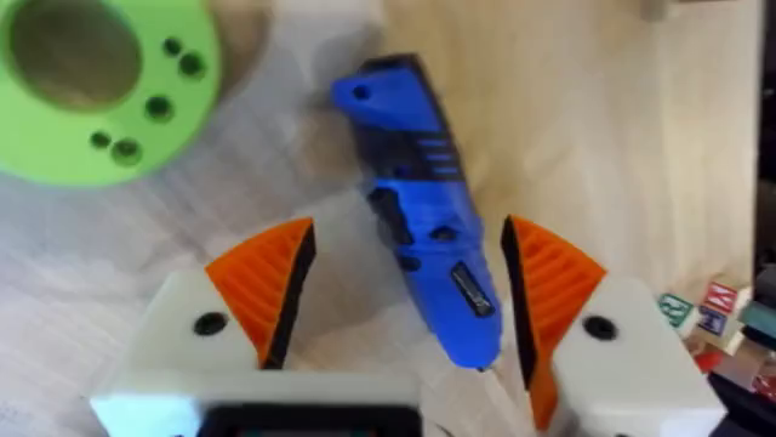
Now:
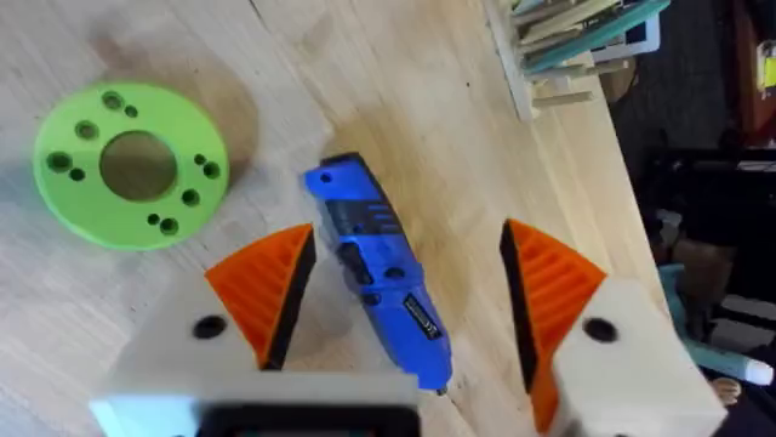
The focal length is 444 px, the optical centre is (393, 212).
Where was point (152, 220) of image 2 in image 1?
[99, 141]
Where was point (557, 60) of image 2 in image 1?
out of view
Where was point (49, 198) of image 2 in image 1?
out of view
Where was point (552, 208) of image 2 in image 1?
[655, 148]
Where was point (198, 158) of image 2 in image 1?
[170, 44]
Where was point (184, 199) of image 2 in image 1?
[151, 110]
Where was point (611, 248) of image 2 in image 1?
[710, 201]
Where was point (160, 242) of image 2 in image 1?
[115, 175]
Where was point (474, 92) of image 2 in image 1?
out of view
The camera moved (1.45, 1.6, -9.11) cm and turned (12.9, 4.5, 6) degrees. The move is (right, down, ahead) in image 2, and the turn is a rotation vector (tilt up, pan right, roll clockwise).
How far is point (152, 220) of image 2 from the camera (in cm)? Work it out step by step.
Match in image 1: (99, 141)
Lens distortion: small
With the camera's turn undone = (99, 141) rotated by (-12.9, -4.5, -6) degrees = (46, 275)
Disparity in x = 46 - 152 = -106 px
Pixels from centre = 46 - 393 = -347 px
Depth = (focal length * move right - pixels from centre * move ahead) / disparity = (444 * 1.45 - (-347) * (-9.11)) / (-106) = (643.8 - 3161.17) / (-106) = -2517.37 / (-106) = 23.7 cm
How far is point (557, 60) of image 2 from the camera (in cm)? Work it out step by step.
Match in image 1: out of view, so can't triangulate
Estimated depth ~ 36.9 cm
